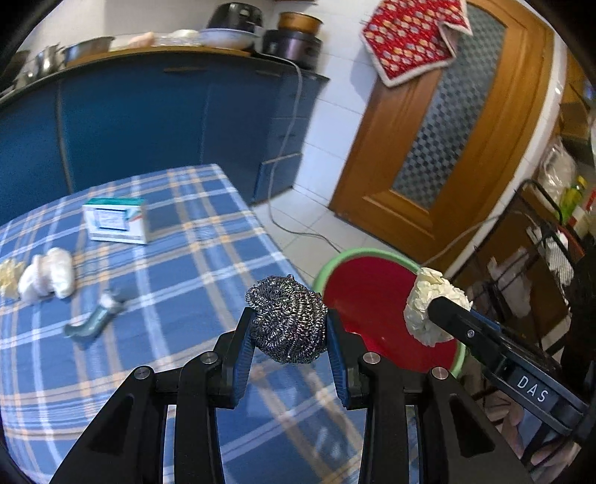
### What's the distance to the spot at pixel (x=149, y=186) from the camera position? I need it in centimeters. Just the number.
30.7

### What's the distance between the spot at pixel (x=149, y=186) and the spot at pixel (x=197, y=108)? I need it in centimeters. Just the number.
44.5

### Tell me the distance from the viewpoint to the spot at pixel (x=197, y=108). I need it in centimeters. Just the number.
57.5

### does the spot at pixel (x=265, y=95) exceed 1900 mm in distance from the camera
no

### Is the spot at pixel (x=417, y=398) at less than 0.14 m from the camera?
yes

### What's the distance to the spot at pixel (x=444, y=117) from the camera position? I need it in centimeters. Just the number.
78.4

